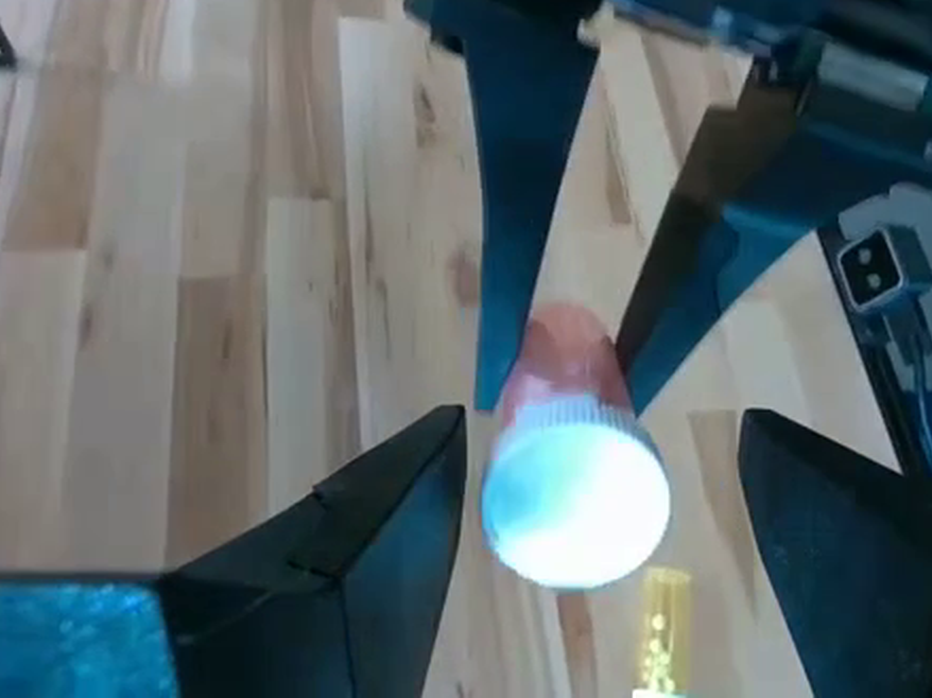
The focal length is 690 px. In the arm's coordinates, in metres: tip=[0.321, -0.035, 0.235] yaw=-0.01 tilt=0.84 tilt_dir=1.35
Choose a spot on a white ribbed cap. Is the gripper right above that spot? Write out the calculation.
White ribbed cap: at (576, 482)
Going straight down, the gripper lands at: (617, 442)
Error right in the picture: about -0.008 m
Error up in the picture: about -0.008 m
Picture right, in the arm's axes = (cos(yaw), sin(yaw)) = (cos(-0.01), sin(-0.01)) = (1.000, -0.010)
Picture up, in the arm's axes = (-sin(yaw), cos(yaw)) = (0.010, 1.000)
Move = error right * picture right + error up * picture up = -0.008 * (1.000, -0.010) + (-0.008) * (0.010, 1.000) = (-0.008, -0.008) m
Target = tip + move = (0.321, -0.035) + (-0.008, -0.008) = (0.313, -0.043) m
Distance to move = sqrt((-0.008)^2 + (-0.008)^2) = 0.011 m
Lined up (within 0.02 m)? 0.011 < 0.02, so yes
